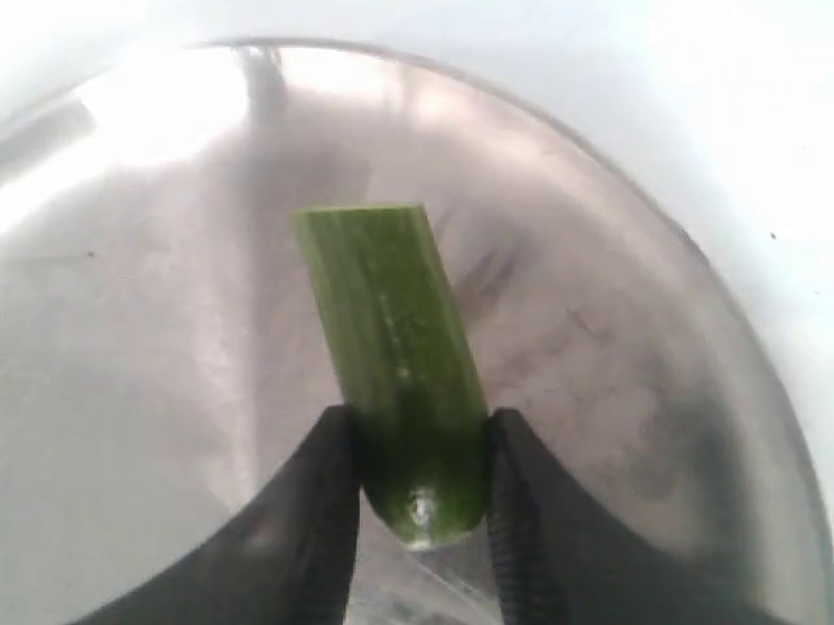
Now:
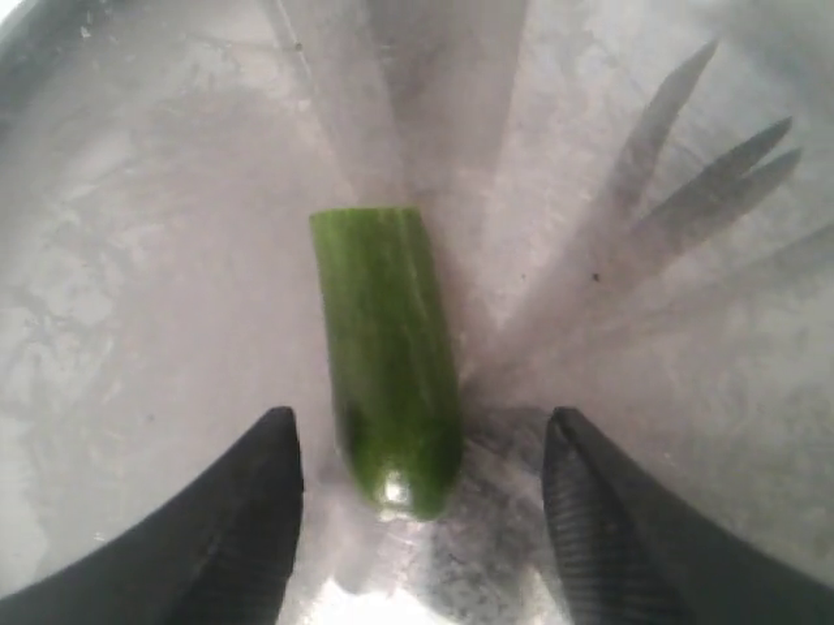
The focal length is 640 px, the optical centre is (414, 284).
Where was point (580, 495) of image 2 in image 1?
on the gripper
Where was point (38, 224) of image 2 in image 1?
out of view
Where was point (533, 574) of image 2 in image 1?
out of view
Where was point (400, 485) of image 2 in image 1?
moved
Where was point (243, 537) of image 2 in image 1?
on the gripper
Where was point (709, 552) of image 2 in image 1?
on the gripper
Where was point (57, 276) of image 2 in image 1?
out of view
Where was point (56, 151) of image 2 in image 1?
out of view
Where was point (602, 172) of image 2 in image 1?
hidden
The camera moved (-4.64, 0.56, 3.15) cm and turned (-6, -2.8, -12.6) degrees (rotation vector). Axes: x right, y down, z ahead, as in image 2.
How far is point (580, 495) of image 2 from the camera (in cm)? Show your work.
Same point in image 1: it moves with the camera, so can't triangulate
Depth by eye ≈ 9.5 cm
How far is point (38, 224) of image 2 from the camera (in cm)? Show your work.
Same point in image 1: out of view, so can't triangulate
Depth by eye ≈ 15.7 cm
